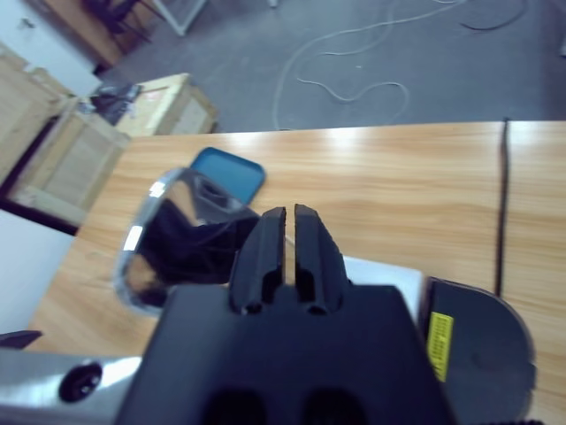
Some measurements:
Prompt: Estimate, in the real 3D scene, the distance from the surface at (452, 270) to the surface at (290, 165). Measure in metres. Return JSON.
Response: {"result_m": 0.348}

Prompt: How much farther off is the surface at (285, 34) than the surface at (290, 165) in metres? Return JSON.
Response: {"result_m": 1.684}

Prompt: Say the depth of the surface at (452, 270). Measure in metres. Return JSON.
Response: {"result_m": 0.354}

Prompt: What is the distance between the camera and the surface at (67, 208) in metres? Return JSON.
Response: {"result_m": 0.966}

